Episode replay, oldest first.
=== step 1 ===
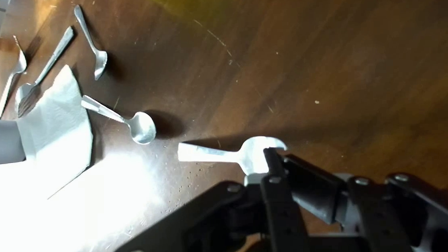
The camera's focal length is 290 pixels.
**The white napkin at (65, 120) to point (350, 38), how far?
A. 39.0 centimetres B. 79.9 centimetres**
A

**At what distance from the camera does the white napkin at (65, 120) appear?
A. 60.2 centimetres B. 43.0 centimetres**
B

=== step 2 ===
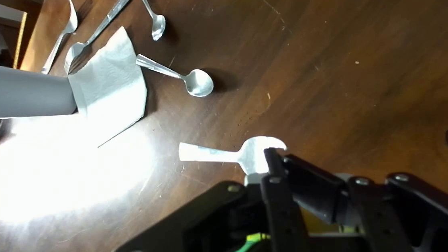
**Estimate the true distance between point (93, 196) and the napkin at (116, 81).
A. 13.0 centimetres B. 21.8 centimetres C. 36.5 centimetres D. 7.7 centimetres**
B

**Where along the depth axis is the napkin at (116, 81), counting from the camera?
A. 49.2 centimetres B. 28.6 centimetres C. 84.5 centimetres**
A

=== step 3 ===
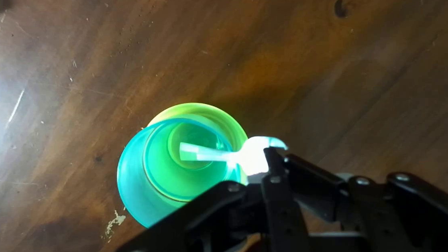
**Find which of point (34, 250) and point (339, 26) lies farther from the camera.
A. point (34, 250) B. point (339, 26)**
A

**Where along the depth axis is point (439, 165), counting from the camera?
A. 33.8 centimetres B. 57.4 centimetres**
A

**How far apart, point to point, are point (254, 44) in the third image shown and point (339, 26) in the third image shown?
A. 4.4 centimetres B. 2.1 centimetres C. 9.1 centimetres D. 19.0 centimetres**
C

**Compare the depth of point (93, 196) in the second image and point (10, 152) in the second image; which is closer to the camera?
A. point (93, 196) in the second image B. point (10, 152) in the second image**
A

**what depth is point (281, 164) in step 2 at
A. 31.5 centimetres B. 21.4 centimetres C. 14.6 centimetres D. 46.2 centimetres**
C

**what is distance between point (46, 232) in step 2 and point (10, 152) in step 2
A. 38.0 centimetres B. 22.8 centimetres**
B

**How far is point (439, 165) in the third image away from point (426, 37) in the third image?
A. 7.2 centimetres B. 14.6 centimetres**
B

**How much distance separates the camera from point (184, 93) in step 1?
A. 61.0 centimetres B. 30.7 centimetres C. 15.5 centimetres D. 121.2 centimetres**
B

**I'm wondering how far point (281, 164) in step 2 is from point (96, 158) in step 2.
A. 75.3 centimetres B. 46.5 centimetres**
B

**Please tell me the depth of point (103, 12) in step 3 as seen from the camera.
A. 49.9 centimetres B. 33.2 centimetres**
B

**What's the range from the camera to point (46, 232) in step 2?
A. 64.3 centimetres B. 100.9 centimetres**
A

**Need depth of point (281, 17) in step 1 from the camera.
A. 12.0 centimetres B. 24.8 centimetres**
B

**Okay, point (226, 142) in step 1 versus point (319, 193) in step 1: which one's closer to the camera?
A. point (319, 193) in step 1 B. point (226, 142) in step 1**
A

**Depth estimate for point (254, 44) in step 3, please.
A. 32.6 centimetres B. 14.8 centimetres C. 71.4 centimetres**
A

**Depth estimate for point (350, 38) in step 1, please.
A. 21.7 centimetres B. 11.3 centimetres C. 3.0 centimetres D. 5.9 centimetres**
A

